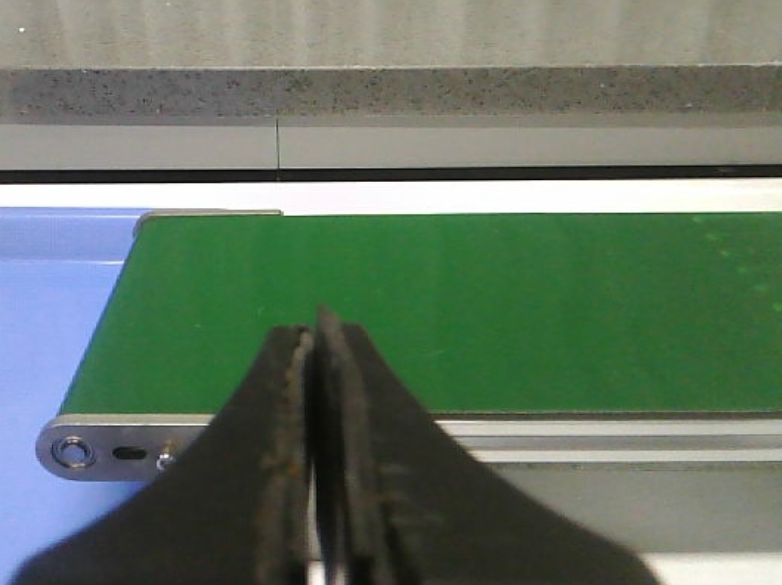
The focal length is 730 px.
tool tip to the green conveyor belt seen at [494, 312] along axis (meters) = 0.18
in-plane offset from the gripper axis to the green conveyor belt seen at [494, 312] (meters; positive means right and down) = (0.08, 0.08)
